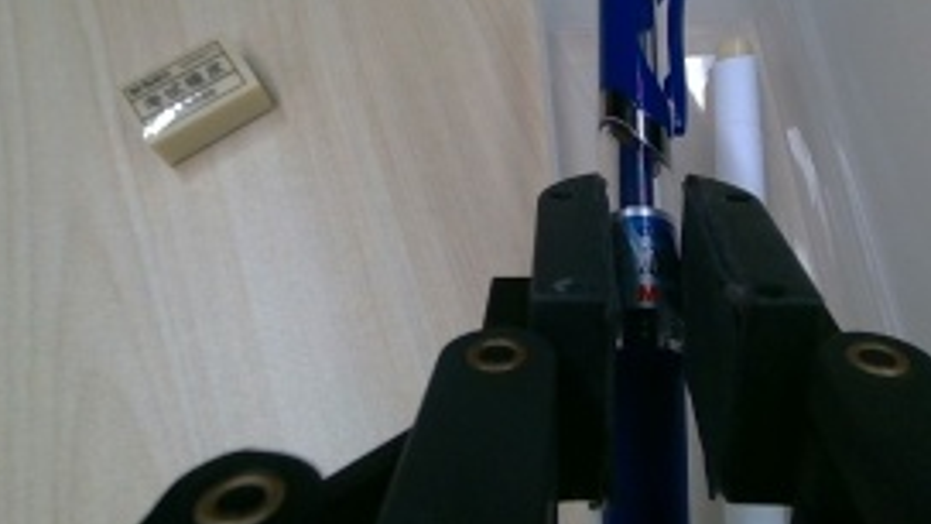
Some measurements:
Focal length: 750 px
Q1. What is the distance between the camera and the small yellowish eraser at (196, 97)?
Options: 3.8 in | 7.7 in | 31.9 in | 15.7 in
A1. 7.7 in

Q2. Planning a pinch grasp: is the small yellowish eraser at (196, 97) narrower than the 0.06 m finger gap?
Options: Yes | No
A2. Yes

